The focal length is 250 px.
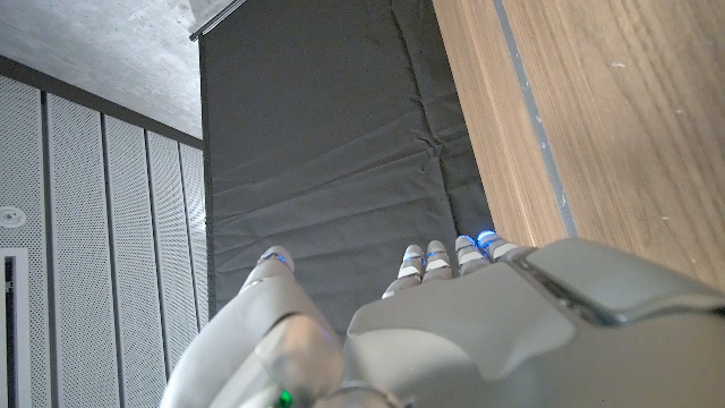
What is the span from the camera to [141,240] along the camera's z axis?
131.2cm

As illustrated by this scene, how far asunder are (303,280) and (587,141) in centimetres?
67.6

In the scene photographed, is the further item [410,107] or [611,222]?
[410,107]

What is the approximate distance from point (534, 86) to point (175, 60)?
5.003 ft

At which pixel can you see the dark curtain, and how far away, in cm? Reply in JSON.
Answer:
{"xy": [329, 170], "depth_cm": 73.0}

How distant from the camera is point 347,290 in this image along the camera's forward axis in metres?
0.681

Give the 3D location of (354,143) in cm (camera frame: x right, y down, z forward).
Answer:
(-2.8, -19.0, 70.9)

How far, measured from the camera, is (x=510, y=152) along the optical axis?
0.324m

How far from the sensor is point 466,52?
0.407 meters

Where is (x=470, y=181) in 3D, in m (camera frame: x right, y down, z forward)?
(0.249, -0.074, 0.583)

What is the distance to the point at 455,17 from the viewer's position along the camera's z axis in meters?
0.414

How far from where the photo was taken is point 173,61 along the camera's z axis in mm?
1189

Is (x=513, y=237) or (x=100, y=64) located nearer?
(x=513, y=237)

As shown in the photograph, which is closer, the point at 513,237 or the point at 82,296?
the point at 513,237

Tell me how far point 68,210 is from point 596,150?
5.502 ft

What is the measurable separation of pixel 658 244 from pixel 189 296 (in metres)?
1.856

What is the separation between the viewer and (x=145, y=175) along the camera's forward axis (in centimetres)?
141.1

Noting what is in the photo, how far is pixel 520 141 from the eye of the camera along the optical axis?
0.290 m
